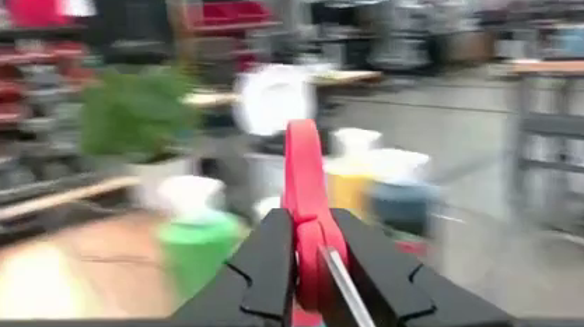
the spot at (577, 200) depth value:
273.3 centimeters
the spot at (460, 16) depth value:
487.3 centimeters
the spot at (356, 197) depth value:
37.0 centimeters
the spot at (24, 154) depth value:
205.5 centimeters
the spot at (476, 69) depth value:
487.9 centimeters
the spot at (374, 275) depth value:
7.1 centimeters
